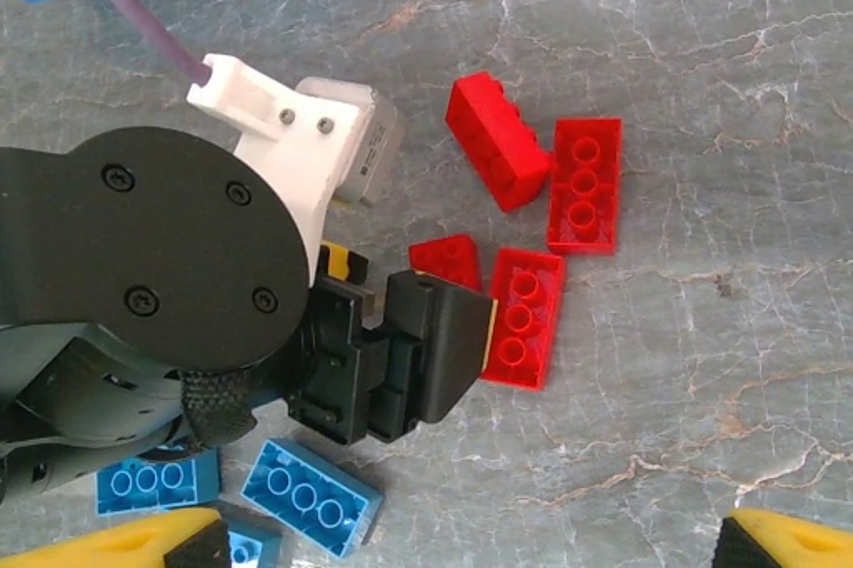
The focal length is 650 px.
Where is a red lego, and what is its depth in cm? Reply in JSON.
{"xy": [497, 140], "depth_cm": 31.3}
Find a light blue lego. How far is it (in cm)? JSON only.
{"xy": [255, 547], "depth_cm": 32.6}
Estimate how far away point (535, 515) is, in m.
0.31
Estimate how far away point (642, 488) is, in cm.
30.1
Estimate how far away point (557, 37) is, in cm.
35.2
